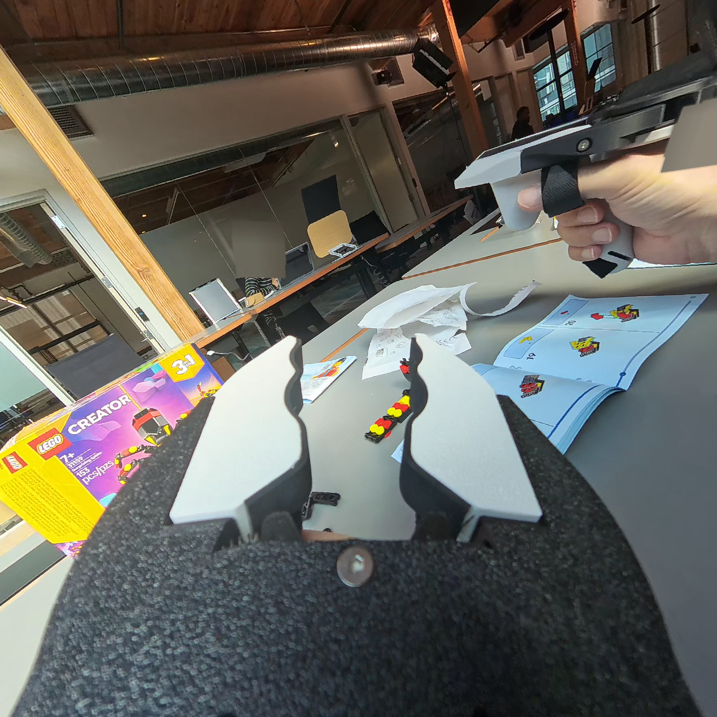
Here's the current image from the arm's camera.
Q: i need the depth for point <534, 607>
Tell me briefly.
A: That's 0.045 metres.
Q: Estimate, in the real 3D scene, the distance from point <457, 447> to point <597, 369>. Tell me briefly.
A: Around 0.206 metres, point to point.
Q: Estimate the camera's range to point <597, 369>. Tell me briefly.
A: I'd say 0.218 metres.
Q: distance point <47, 424> and point <248, 96>
Tell me briefly.
A: They're about 4.945 metres apart.
Q: distance from camera to point <47, 424>? Tell me briefly.
A: Depth: 0.255 metres.
Q: depth from camera for point <457, 447>
Tell me briefly.
A: It's roughly 0.075 metres from the lens.
Q: What depth does the camera see point <248, 96> at? Tell me briefly.
A: Approximately 3.747 metres.
Q: How far does the camera sit from point <361, 239>? Tell me briefly.
A: 3.530 metres, roughly.
